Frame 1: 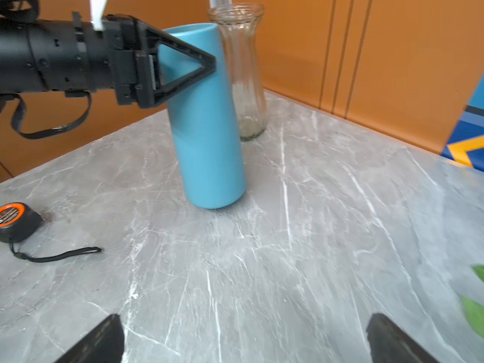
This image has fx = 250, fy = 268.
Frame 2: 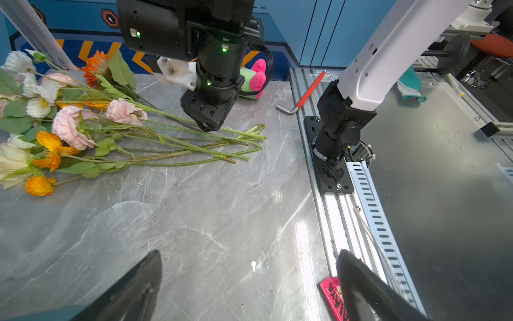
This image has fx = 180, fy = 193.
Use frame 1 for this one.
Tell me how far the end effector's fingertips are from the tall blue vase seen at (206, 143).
~24.6 centimeters

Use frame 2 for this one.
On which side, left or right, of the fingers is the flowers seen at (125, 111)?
left

